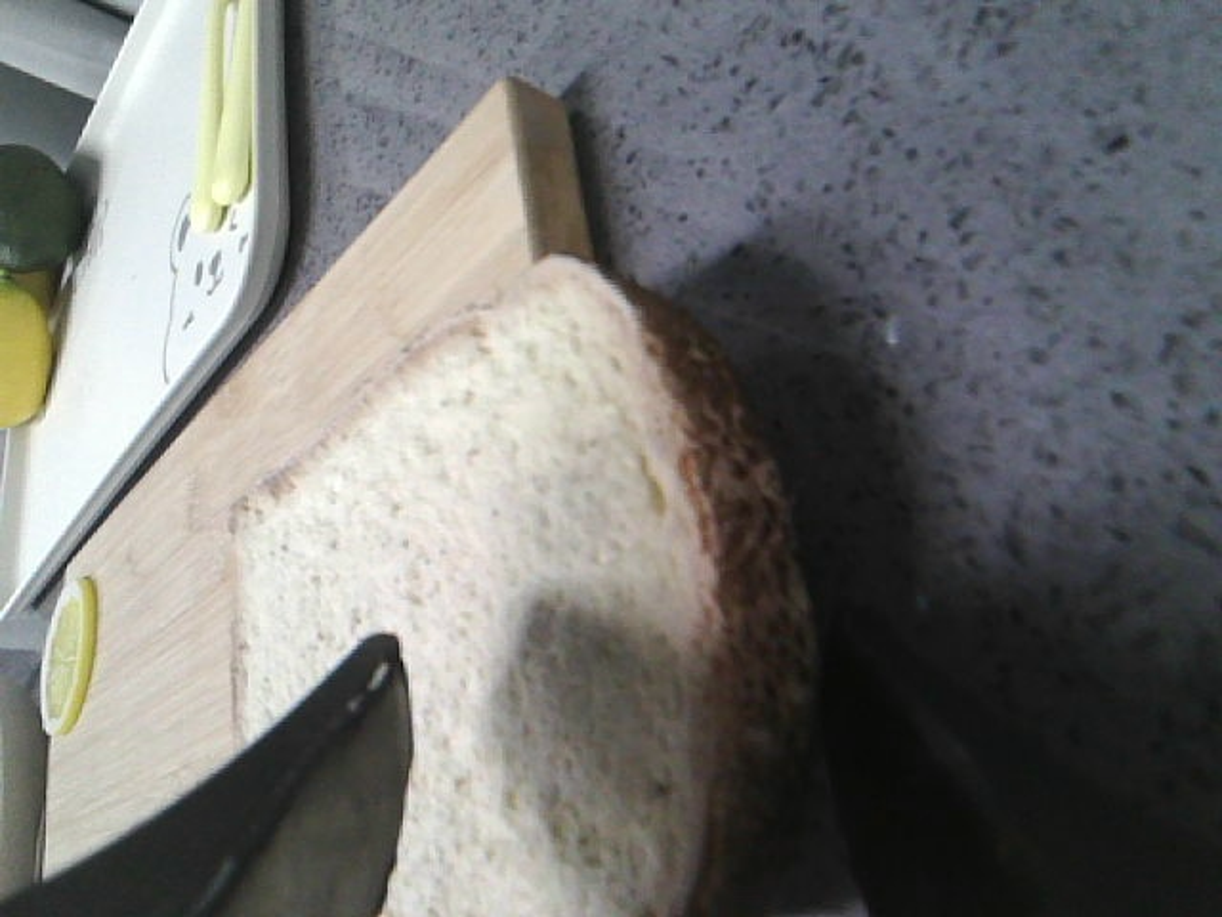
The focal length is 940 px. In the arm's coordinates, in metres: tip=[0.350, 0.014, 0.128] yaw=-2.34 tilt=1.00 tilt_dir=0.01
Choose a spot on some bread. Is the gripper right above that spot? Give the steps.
Bread: at (548, 505)
Going straight down, the gripper lands at: (628, 694)
Error right in the image ≈ -0.012 m
Error up in the image ≈ 0.026 m
Image right, in the arm's axes = (cos(yaw), sin(yaw)) = (cos(-2.34), sin(-2.34)) = (-0.696, -0.718)
Image up, in the arm's axes = (-sin(yaw), cos(yaw)) = (0.718, -0.696)
Move = error right * image right + error up * image up = -0.012 * (-0.696, -0.718) + 0.026 * (0.718, -0.696) = (0.027, -0.009) m
New position = tip + move = (0.350, 0.014) + (0.027, -0.009) = (0.377, 0.005) m
Length of the move = sqrt(0.027^2 + (-0.009)^2) = 0.028 m
Lined up (within 0.02 m)? 0.028 >= 0.02, so no
